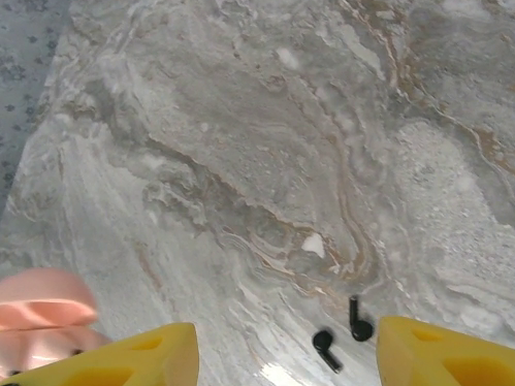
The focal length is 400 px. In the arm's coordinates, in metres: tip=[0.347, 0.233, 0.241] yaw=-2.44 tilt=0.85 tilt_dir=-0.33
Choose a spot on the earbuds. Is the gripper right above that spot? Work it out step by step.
Earbuds: at (326, 347)
Where the gripper would land: (450, 303)
Offset right in the picture ≈ -0.096 m
Offset up in the picture ≈ -0.033 m
Picture right, in the arm's axes = (cos(yaw), sin(yaw)) = (cos(-2.44), sin(-2.44)) = (-0.764, -0.645)
Picture up, in the arm's axes = (-sin(yaw), cos(yaw)) = (0.645, -0.764)
Move = offset right × picture right + offset up × picture up = -0.096 × (-0.764, -0.645) + (-0.033) × (0.645, -0.764) = (0.052, 0.087) m
Target = tip + move = (0.347, 0.233) + (0.052, 0.087) = (0.399, 0.320) m
Length of the move = √(0.052² + 0.087²) = 0.101 m
Lined up (within 0.02 m)? 0.101 ≥ 0.02, so no
